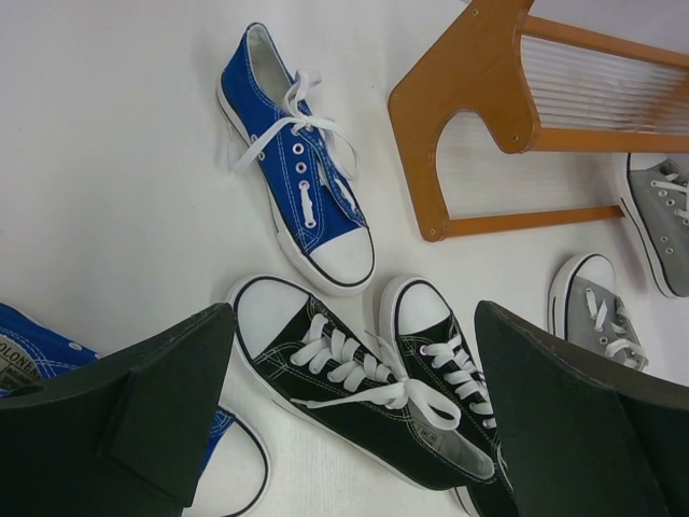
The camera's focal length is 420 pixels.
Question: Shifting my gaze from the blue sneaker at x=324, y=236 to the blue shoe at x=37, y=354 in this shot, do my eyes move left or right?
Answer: left

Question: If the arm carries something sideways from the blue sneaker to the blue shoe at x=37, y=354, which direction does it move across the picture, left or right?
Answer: left

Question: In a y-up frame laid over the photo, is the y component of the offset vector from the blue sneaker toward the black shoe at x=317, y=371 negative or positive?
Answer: negative

